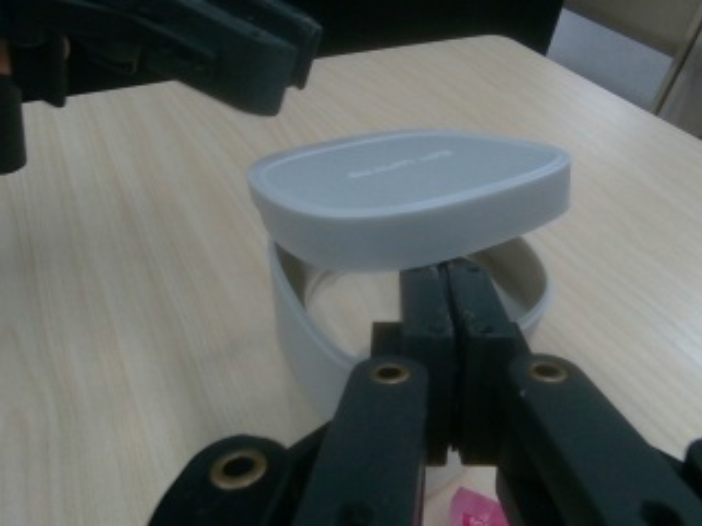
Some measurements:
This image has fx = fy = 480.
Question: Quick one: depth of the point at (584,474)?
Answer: 0.049 m

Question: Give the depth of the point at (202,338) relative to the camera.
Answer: 0.243 m

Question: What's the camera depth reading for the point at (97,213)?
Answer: 0.310 m

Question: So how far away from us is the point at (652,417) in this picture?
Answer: 0.213 m

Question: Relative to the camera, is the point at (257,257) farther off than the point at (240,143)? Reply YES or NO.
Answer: NO

